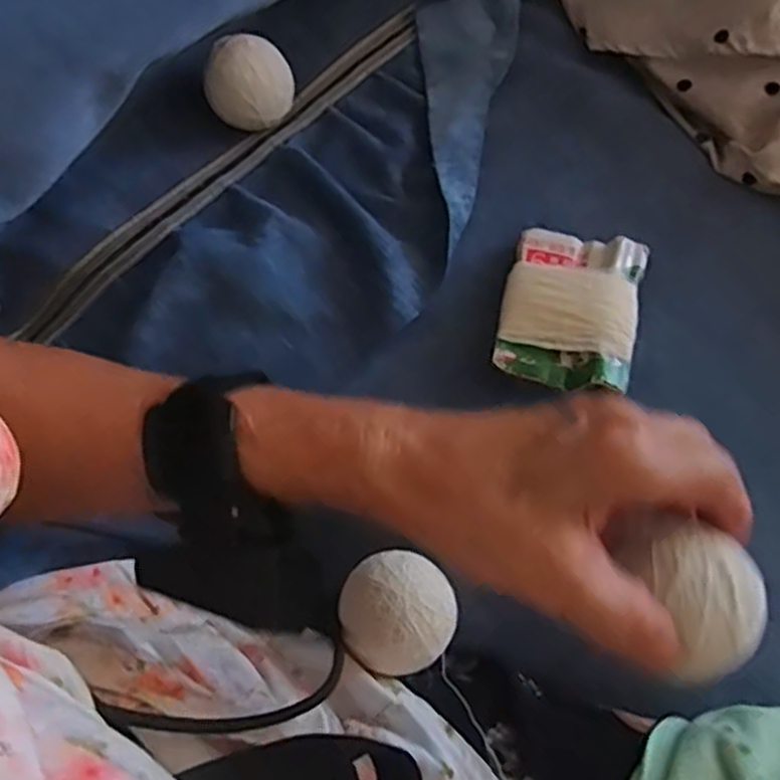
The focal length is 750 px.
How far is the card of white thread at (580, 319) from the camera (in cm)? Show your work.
Opposite edges: (578, 238), (552, 388)
Actual span ≈ 8.6 cm
Apparent span = √((578 − 552)² + (388 − 238)²) = 152 px
Depth = focal length × actual span ÷ apparent span = 750 × 8.6 ÷ 152 = 42.4 cm
